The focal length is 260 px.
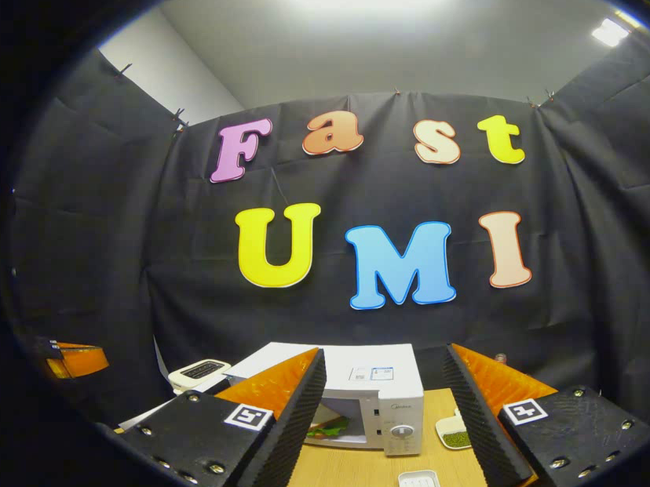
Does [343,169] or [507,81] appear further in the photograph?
[507,81]

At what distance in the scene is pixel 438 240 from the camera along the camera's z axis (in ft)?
2.583

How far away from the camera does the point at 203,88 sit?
5.369 ft

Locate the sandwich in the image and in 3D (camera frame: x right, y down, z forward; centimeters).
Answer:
[329,427], at (-2.3, 49.6, 45.2)

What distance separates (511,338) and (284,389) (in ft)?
3.009

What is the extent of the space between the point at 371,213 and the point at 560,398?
82.7 centimetres

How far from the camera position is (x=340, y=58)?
162.6cm

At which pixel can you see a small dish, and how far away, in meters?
[454, 427], 0.410 meters

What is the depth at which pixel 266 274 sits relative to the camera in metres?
0.868

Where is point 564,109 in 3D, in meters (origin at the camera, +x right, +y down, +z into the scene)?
(1.003, -0.713, 0.557)

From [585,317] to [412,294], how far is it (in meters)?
0.730

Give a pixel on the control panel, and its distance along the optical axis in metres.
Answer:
[400, 419], 0.337 metres

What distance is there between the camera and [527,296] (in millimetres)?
663

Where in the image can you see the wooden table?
[362,482]

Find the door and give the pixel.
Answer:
(147,412)

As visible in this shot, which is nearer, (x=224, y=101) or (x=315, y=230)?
(x=315, y=230)

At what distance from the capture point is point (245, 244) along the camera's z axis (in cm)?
90.1

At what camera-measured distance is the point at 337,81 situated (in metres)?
1.908

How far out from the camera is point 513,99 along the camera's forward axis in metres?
0.825

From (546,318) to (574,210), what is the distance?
0.506 m

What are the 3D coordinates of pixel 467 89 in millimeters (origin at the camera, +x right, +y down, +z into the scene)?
(1269, -1751, 1710)
